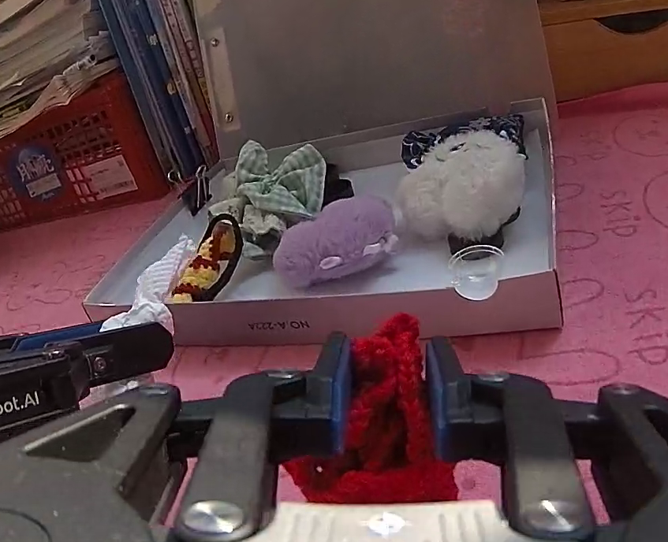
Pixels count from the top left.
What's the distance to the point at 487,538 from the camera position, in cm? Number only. 5.6
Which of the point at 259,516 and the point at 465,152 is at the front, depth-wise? point at 259,516
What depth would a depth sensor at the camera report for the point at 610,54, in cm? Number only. 43.3
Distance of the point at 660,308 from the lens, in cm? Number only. 25.6
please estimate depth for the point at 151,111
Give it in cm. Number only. 58.6
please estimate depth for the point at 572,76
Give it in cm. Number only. 45.4
